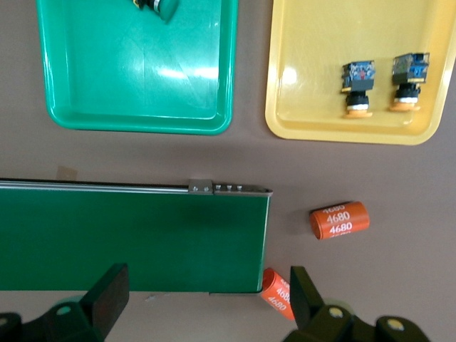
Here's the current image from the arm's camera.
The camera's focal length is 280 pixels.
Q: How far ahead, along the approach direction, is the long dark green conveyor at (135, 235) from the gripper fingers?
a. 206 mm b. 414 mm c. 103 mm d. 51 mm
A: a
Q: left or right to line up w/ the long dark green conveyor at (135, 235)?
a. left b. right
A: a
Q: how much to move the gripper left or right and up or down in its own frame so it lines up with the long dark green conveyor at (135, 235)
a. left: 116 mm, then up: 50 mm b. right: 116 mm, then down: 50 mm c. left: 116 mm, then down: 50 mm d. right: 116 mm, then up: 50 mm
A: c
